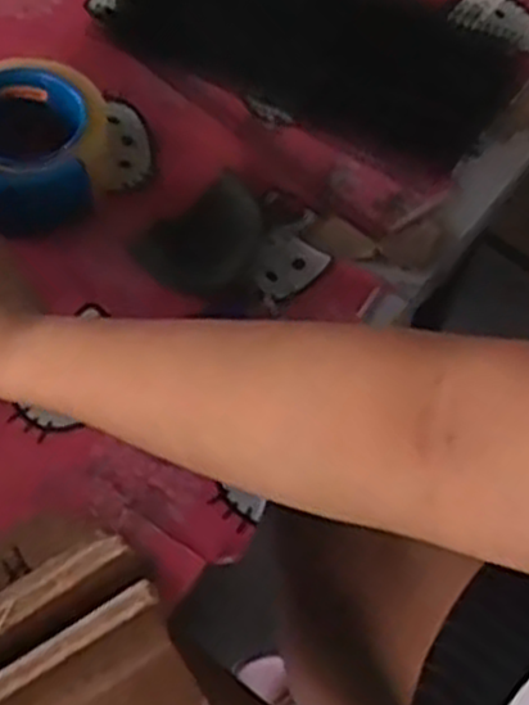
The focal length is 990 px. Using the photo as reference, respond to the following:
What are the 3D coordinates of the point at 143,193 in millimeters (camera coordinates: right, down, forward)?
(-82, -108, 662)

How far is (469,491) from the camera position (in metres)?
0.384

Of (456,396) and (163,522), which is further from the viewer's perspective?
(163,522)

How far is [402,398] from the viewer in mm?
410

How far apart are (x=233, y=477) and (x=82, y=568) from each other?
0.080m

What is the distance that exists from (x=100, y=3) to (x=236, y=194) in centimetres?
20.6

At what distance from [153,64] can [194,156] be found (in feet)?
0.275

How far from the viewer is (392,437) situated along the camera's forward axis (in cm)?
41.1

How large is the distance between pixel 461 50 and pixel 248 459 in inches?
15.63

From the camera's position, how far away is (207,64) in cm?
70.7

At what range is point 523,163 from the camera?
0.686 meters

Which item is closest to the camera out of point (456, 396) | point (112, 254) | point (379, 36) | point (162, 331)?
point (456, 396)

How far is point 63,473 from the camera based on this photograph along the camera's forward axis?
57.0 cm

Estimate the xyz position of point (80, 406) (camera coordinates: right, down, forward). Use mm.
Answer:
(-90, 26, 480)

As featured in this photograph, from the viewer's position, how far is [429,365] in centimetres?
40.9

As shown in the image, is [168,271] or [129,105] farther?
[129,105]

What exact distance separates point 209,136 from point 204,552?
283 millimetres

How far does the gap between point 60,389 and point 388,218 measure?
0.911ft

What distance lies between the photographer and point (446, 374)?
40.3 centimetres

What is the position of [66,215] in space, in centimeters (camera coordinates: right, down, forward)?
(-12.8, -8.9, 62.7)

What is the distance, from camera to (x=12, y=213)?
2.035 feet

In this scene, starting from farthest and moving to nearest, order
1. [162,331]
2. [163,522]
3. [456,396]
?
[163,522] → [162,331] → [456,396]
